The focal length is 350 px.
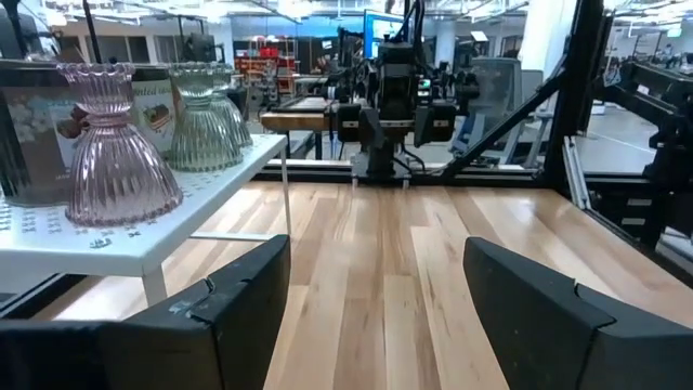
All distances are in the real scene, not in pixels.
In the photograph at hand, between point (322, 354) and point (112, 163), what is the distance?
22.6cm

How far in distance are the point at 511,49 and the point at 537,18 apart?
30.1 cm

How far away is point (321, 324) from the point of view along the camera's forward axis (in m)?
0.349

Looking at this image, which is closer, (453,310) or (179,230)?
(179,230)

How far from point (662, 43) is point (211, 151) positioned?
11.124 feet

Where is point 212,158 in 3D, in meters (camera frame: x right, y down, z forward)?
(-0.125, -0.036, 0.320)

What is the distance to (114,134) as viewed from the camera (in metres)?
0.211

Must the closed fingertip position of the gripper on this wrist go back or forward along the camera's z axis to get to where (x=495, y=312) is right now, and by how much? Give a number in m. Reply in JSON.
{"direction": "back", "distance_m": 0.020}

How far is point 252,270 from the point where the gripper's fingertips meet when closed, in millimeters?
44

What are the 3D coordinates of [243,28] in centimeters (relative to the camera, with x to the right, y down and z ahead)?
(-92.4, -147.1, 302.8)

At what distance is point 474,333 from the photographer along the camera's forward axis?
1.124 ft

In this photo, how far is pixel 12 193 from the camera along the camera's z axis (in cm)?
22.9

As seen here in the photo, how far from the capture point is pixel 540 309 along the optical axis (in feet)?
0.235

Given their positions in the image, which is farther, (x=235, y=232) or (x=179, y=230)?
(x=235, y=232)

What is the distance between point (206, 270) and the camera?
0.431m

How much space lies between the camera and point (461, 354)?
1.036ft

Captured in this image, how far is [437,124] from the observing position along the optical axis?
558 millimetres

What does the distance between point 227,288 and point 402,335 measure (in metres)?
0.300

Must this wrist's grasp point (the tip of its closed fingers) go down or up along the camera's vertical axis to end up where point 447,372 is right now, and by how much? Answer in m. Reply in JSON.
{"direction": "down", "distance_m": 0.130}

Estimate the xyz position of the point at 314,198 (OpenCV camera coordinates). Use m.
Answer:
(-0.067, 0.002, 0.672)

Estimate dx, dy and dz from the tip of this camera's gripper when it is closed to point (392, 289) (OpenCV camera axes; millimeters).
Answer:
(40, 87, 296)

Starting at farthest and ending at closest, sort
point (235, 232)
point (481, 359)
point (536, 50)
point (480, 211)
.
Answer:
point (536, 50) > point (480, 211) > point (235, 232) > point (481, 359)

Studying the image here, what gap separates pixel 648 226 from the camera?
0.755 metres

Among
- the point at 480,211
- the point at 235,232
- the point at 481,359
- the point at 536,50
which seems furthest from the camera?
the point at 536,50

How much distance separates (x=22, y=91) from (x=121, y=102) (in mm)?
60

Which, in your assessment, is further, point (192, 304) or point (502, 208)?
point (502, 208)

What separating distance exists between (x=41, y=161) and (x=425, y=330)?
338 millimetres
